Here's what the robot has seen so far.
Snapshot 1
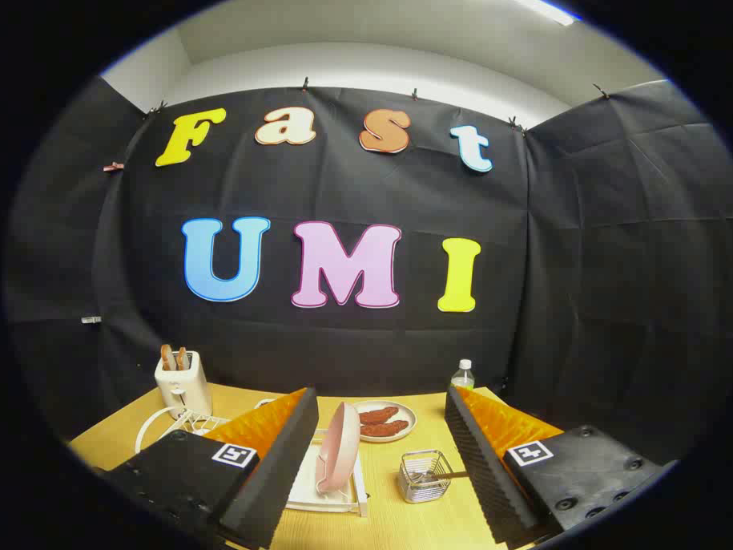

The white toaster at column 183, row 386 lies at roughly 0.464 metres from the camera.
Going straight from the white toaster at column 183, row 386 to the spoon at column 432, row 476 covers 0.594 metres.
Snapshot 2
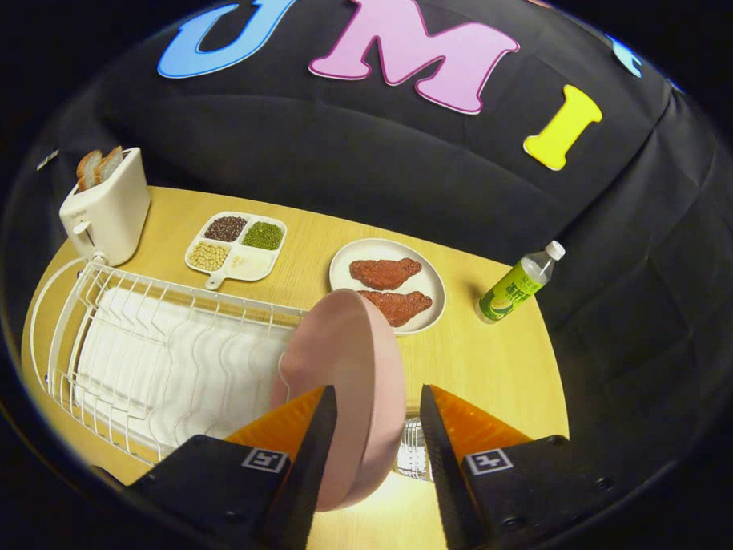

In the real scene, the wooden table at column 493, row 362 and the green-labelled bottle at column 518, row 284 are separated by 0.162 metres, point to point.
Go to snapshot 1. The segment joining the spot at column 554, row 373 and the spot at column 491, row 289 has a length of 0.482 metres.
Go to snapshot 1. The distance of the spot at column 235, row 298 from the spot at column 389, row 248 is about 0.543 metres.
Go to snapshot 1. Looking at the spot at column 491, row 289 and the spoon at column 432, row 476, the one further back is the spot at column 491, row 289.
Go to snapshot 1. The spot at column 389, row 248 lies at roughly 0.860 metres from the camera.
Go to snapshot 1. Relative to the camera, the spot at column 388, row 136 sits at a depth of 0.874 metres.
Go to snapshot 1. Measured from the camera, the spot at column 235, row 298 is 0.777 metres away.
